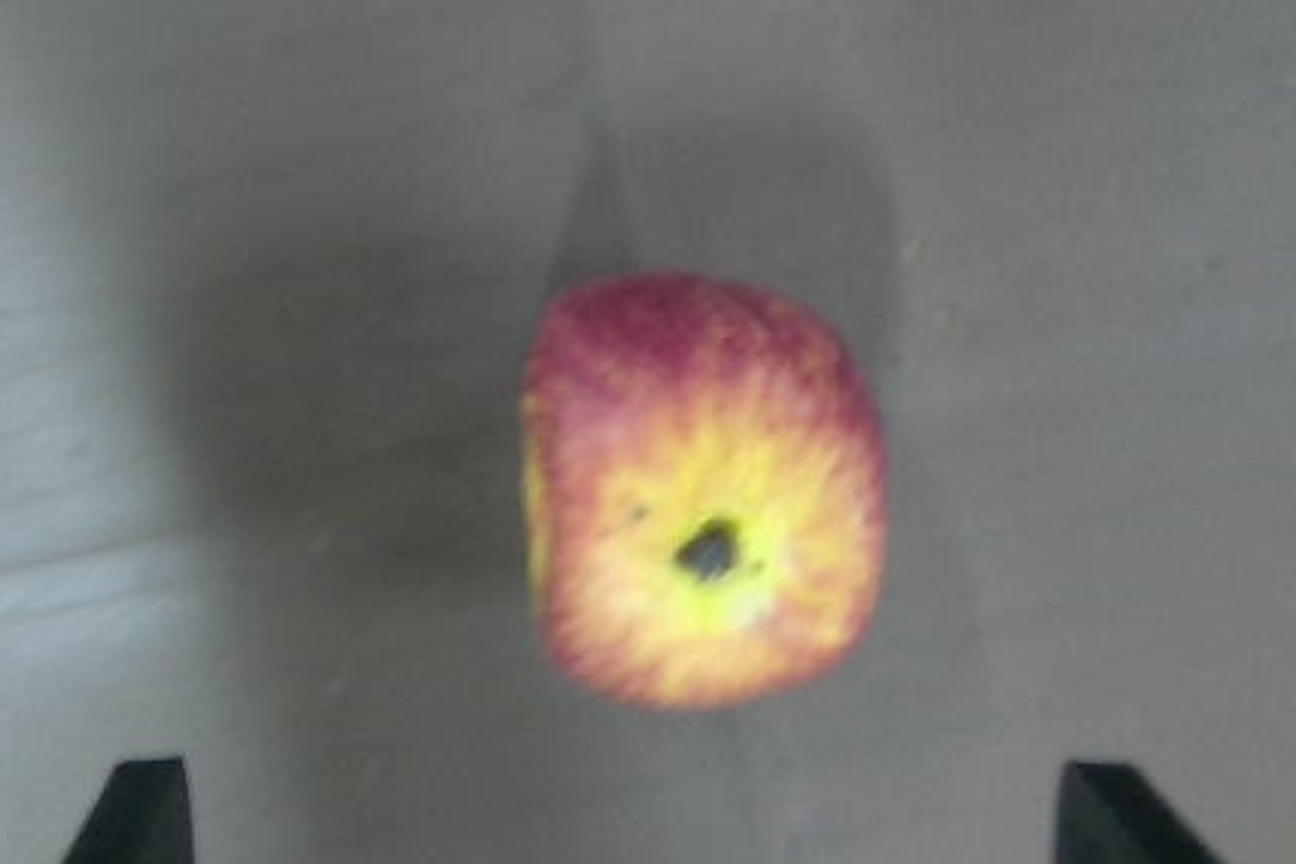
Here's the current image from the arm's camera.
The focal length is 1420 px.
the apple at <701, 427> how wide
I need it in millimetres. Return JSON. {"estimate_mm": 53}
